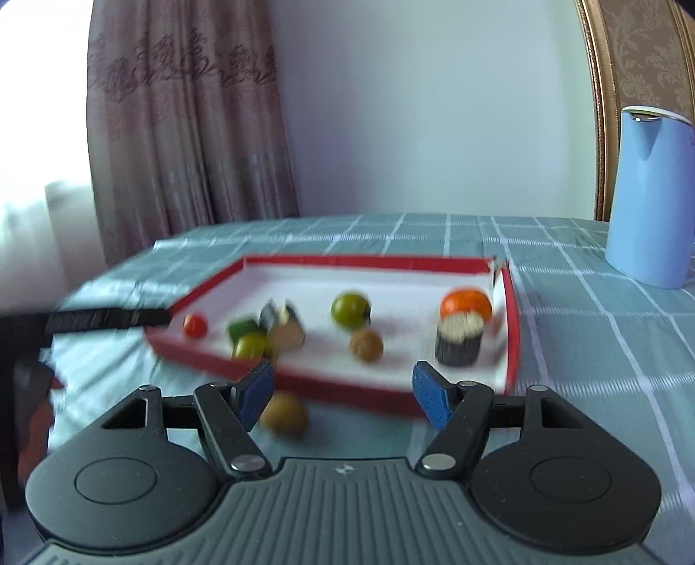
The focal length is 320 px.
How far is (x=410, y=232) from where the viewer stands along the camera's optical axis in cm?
53.1

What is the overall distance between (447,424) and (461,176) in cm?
109.6

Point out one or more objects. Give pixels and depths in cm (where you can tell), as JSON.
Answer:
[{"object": "light blue kettle", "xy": [652, 196]}, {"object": "brown round fruit", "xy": [285, 418], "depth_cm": 18.1}, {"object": "small brown fruit", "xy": [366, 344], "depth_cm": 23.7}, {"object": "orange fruit", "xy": [466, 303], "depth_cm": 24.8}, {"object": "red tomato", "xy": [194, 326], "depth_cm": 29.4}, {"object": "green tomato", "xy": [350, 309], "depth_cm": 27.6}]

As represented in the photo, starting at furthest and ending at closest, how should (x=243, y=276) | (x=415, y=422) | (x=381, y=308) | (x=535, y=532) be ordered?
(x=243, y=276) > (x=381, y=308) > (x=415, y=422) > (x=535, y=532)

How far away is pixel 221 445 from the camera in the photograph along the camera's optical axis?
60 mm

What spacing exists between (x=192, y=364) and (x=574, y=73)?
115.5 cm

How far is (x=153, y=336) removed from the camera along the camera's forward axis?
0.855ft

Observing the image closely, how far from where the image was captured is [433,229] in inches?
21.22

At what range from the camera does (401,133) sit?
3.475ft

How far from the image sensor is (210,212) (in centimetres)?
111.0

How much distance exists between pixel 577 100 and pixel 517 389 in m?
0.987

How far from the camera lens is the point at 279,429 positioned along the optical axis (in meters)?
0.181

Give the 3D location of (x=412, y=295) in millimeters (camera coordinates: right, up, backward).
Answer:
(70, -7, -330)

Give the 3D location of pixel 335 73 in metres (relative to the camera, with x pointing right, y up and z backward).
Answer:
(-0.031, 0.846, -1.072)

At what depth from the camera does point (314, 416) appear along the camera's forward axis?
0.203 meters

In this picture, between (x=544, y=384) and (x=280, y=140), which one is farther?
(x=280, y=140)

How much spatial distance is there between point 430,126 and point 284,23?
2.704 ft

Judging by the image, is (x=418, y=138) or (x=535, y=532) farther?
(x=418, y=138)
